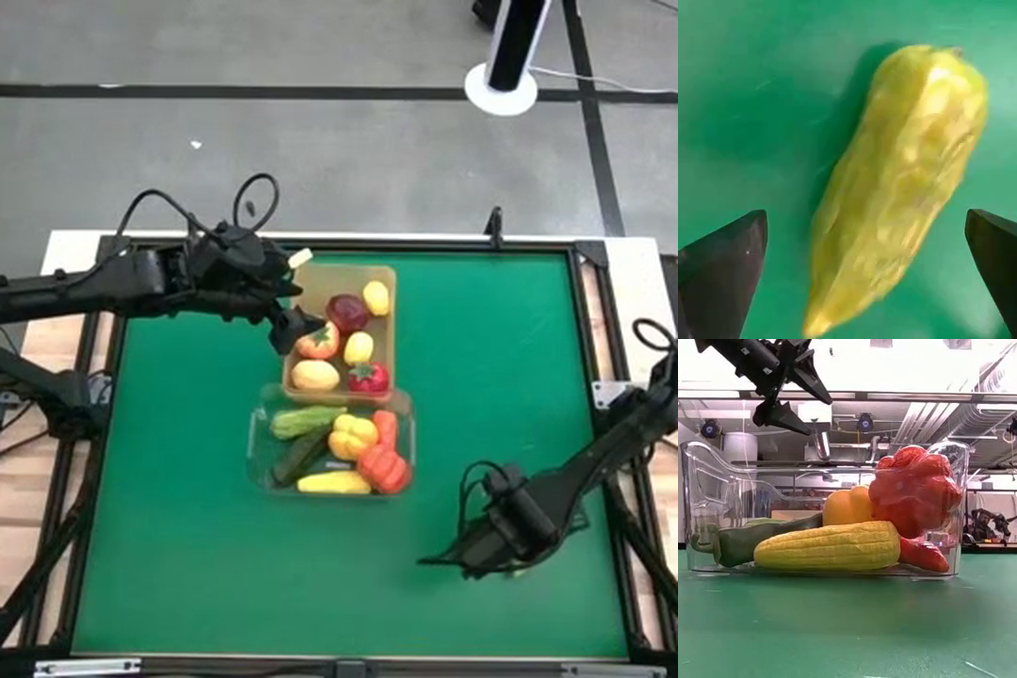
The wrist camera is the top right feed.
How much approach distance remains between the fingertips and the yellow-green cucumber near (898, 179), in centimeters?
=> About 1.0 cm.
